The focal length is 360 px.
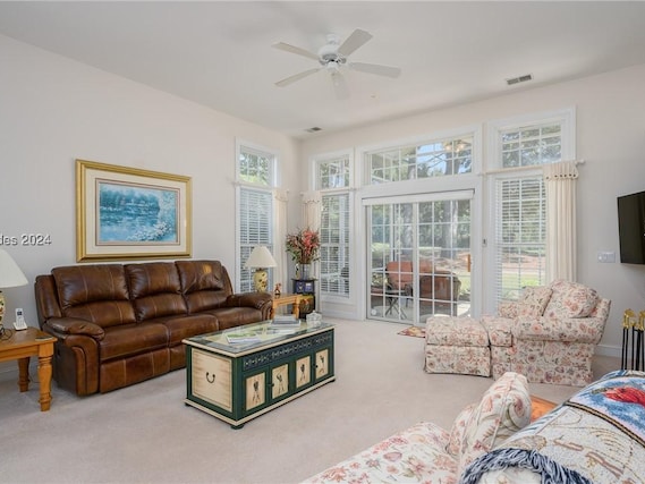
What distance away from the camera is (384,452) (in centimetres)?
149

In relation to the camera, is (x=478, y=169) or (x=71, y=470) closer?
(x=71, y=470)

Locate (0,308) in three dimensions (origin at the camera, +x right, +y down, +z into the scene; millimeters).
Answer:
(-2566, 534, 2927)

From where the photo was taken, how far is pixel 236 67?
405cm

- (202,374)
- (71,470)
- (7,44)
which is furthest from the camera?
(7,44)

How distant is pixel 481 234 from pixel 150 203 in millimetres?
4346

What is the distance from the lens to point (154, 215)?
181 inches

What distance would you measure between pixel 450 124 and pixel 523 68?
1.27 m

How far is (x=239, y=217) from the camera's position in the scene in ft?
18.6

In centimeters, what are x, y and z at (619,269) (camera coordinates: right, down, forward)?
(336, 31, 409)

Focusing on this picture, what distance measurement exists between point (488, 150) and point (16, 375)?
233 inches

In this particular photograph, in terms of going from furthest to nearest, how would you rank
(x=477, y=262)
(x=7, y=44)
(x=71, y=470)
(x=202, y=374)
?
(x=477, y=262)
(x=7, y=44)
(x=202, y=374)
(x=71, y=470)

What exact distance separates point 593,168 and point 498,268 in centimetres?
159

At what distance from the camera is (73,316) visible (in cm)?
339

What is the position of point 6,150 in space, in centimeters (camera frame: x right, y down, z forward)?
(-298, -87, 347)

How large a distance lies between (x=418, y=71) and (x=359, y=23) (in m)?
1.18

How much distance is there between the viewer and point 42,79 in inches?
145

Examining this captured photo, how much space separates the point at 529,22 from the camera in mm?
3194

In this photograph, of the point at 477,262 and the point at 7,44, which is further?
the point at 477,262

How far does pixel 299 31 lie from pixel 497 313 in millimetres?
4121

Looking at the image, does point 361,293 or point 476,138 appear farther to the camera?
point 361,293

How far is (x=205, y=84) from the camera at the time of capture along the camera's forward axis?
14.7 feet

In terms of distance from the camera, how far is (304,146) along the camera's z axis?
686cm
